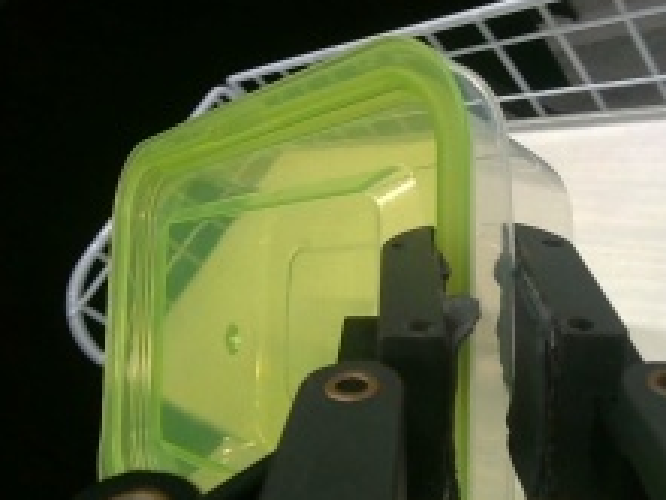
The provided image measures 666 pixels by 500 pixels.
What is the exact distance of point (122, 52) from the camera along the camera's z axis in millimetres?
1173

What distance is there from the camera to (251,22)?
1.29m

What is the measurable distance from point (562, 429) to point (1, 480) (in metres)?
1.25

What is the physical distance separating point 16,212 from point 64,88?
0.708 ft

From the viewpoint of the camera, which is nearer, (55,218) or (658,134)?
(658,134)

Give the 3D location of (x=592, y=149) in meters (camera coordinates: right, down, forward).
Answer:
(0.089, -0.035, 0.215)

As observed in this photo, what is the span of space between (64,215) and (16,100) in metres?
0.19

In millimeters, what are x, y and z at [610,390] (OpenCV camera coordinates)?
(35, 17, 78)

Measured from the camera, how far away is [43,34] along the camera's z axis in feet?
3.62

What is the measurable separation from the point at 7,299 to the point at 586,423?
117.4 centimetres

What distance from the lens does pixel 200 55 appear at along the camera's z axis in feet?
4.10

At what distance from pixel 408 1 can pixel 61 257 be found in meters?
0.86

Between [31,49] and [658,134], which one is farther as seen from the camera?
[31,49]

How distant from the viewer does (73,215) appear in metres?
1.16

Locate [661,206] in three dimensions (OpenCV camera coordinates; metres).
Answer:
(0.096, -0.013, 0.180)

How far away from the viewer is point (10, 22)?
3.529 ft

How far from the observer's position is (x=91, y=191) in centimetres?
117.1

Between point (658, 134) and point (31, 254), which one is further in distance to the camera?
point (31, 254)

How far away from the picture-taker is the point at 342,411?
73mm

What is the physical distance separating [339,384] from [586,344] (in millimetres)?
31

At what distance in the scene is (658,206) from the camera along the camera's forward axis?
181 mm
